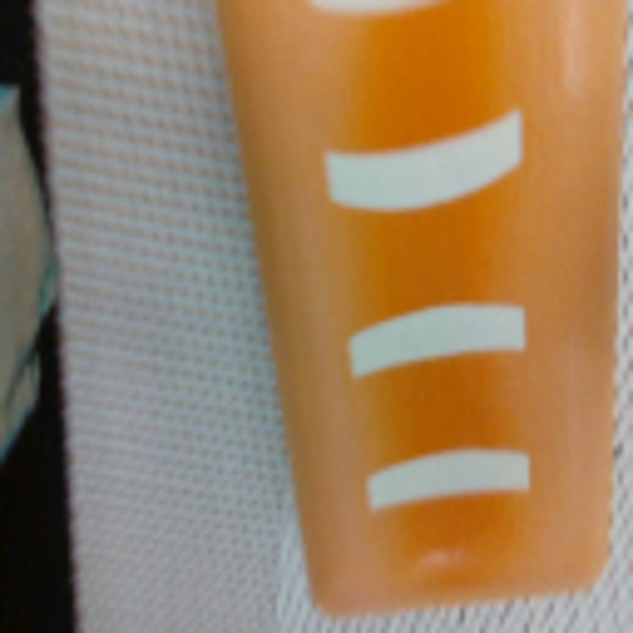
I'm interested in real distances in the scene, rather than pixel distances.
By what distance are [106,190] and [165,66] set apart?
15 mm

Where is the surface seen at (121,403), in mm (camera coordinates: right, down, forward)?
(-29, 9, 89)

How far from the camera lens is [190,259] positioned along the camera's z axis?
8.4 cm

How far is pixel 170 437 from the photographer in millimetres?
91

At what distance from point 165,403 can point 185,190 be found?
2.4 centimetres

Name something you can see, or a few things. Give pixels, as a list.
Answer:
- orange-yellow bread loaf (422, 299)

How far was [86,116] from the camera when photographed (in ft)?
0.26

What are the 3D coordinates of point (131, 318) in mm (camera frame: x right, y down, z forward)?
(-26, 0, 86)

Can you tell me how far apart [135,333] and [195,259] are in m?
0.01

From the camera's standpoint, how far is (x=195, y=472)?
3.65 inches

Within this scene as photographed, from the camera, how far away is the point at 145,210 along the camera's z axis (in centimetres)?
8.2

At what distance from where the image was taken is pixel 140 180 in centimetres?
8.1

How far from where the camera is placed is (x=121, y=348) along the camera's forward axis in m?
0.09

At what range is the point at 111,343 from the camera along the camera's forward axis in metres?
0.09
